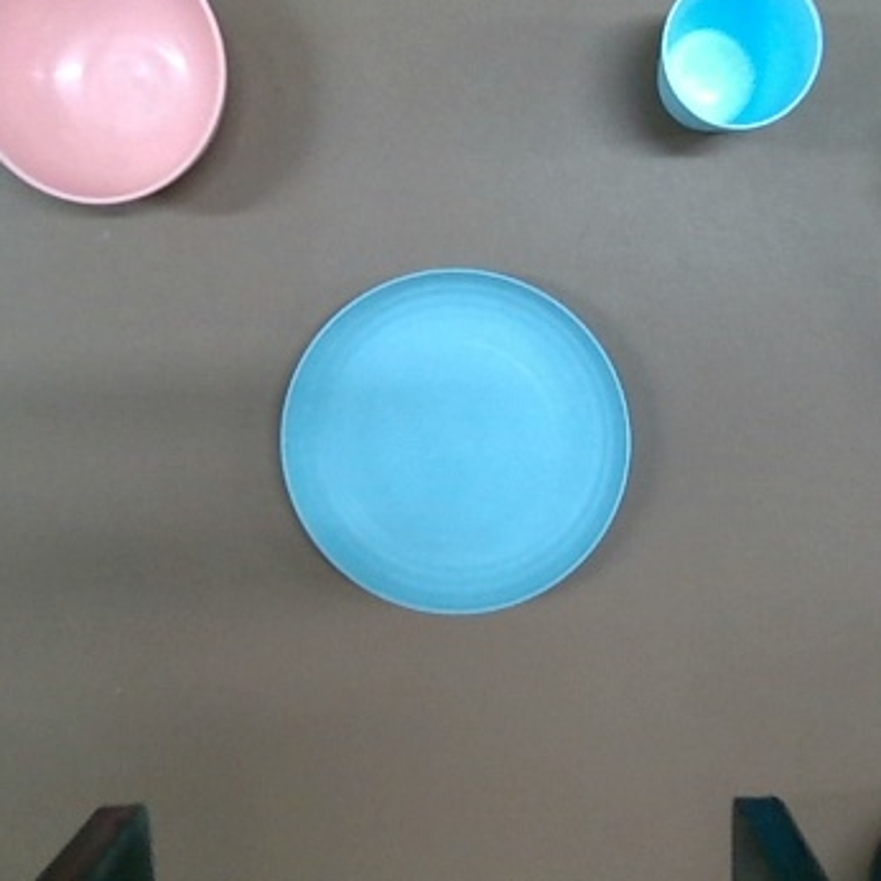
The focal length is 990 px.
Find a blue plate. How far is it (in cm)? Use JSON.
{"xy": [457, 413], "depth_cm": 57.8}
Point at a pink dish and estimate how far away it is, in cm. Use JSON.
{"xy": [87, 49], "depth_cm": 53.0}
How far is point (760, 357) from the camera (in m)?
0.574
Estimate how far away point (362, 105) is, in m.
0.548
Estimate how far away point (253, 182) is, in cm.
55.5
